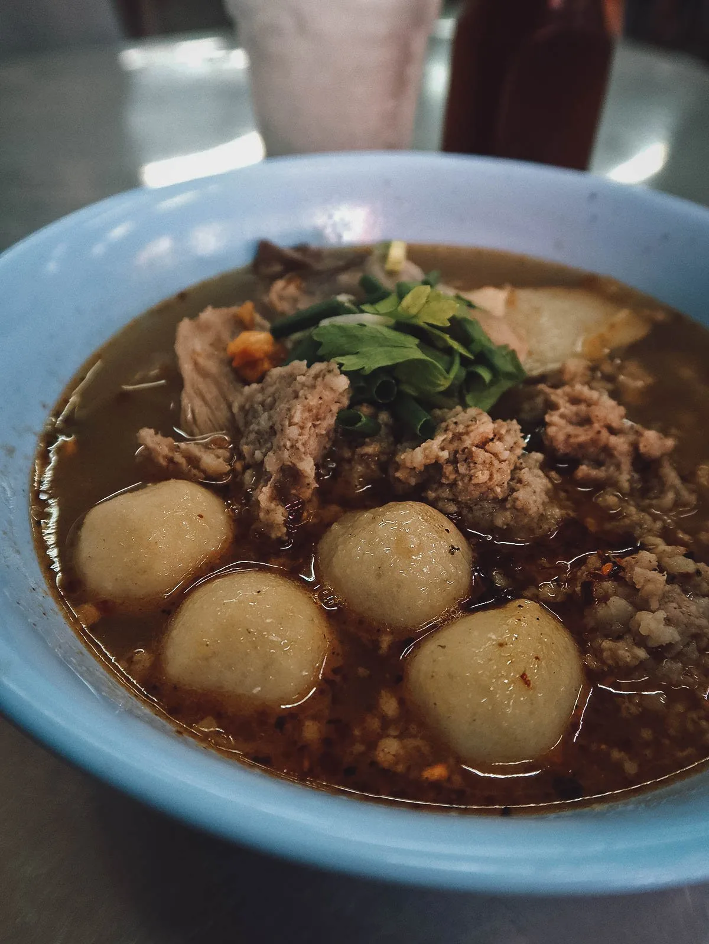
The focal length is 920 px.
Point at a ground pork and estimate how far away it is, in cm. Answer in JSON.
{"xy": [286, 436], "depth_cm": 19.0}
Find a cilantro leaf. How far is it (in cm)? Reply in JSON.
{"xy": [366, 346], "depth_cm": 20.4}
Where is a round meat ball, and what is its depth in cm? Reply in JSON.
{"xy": [497, 682], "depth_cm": 15.8}
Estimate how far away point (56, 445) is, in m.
0.203
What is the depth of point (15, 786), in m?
0.165
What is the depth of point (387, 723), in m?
0.162
